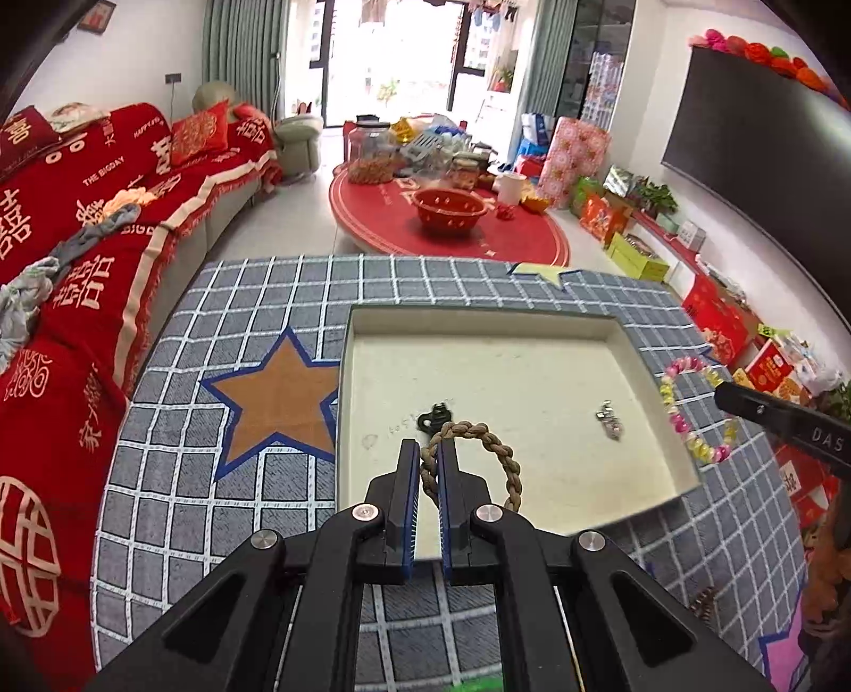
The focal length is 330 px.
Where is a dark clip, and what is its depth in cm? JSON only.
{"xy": [434, 415], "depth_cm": 24.0}
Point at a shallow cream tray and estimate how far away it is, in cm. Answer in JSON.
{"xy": [479, 320], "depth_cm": 31.1}
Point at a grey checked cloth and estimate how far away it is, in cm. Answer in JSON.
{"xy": [227, 483], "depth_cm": 19.6}
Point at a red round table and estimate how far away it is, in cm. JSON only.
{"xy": [390, 223], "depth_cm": 74.2}
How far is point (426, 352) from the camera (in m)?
0.300
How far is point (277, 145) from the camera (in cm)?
167.8
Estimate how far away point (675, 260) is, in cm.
149.5
